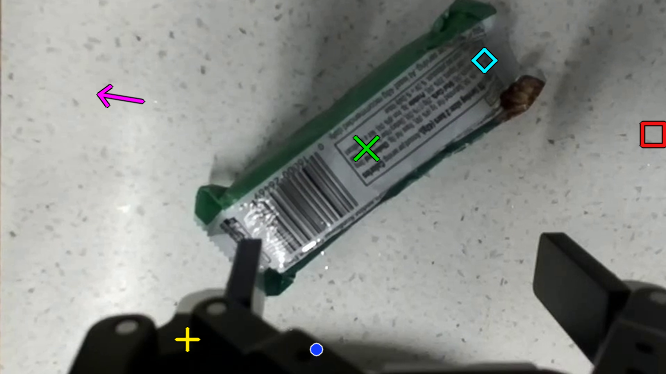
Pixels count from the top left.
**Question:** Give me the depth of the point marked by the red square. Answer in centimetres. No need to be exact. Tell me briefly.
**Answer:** 21 centimeters, roughly.

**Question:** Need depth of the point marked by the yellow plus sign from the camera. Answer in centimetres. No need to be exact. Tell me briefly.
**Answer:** 11 centimeters, roughly.

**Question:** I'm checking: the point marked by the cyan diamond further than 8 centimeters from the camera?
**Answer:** yes

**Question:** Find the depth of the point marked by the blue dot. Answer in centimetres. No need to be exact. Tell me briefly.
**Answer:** 9 centimeters from the camera.

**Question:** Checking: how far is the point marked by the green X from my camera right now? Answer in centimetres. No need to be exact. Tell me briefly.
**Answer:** Depth: 18 centimeters.

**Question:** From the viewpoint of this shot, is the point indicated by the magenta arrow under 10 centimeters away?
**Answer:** no

